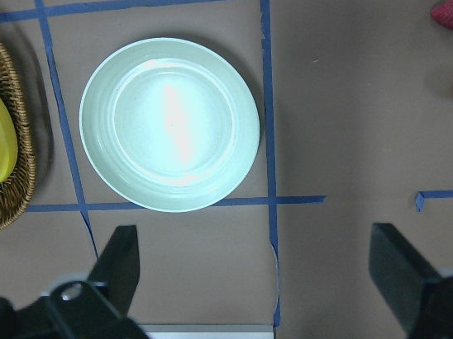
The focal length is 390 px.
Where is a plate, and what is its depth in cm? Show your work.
Location: (170, 122)
Edge pixels: (79, 124), (259, 124)
Size in the image = 259 - 79 = 180 px
True size ≈ 19.7 cm
Distance = focal length × true size / size in the image = 390 × 19.7 / 180 = 42.7 cm
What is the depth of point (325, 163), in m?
0.444
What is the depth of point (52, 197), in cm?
48.6
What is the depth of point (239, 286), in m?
0.509
